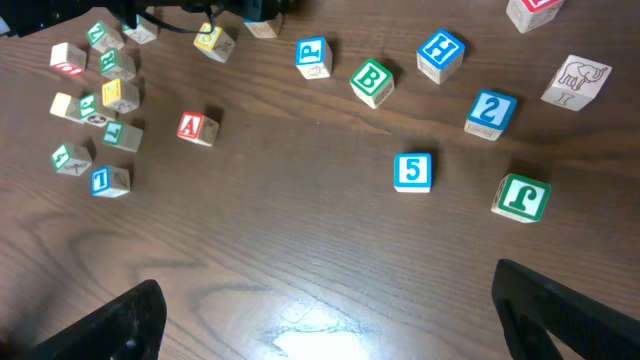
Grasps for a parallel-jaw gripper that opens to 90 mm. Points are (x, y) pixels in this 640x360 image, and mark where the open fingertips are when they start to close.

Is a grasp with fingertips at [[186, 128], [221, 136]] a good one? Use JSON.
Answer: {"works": true}

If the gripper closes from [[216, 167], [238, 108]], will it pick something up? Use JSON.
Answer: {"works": false, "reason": "misses"}

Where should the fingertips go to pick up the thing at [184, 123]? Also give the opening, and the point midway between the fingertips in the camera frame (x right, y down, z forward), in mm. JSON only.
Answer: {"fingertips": [[193, 161], [212, 103]], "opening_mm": 72, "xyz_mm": [-134, -54, 380]}

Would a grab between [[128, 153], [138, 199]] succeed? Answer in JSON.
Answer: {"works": false, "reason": "slips"}

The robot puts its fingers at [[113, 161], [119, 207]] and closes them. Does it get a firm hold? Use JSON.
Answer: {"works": true}

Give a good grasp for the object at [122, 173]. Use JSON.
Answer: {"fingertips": [[115, 159], [120, 208]]}

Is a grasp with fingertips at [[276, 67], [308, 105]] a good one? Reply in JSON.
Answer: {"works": false, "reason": "misses"}

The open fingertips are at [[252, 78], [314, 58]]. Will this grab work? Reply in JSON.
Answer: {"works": false, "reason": "finger_hits_object"}

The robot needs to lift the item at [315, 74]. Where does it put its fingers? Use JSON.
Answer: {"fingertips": [[286, 68], [352, 54]]}

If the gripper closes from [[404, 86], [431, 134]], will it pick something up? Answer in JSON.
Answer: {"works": false, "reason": "misses"}

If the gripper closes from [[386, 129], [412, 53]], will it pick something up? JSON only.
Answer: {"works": false, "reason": "slips"}

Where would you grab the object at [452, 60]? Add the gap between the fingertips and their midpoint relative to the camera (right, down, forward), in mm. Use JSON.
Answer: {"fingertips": [[421, 101], [457, 25]], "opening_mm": 81, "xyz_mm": [116, -109, 307]}

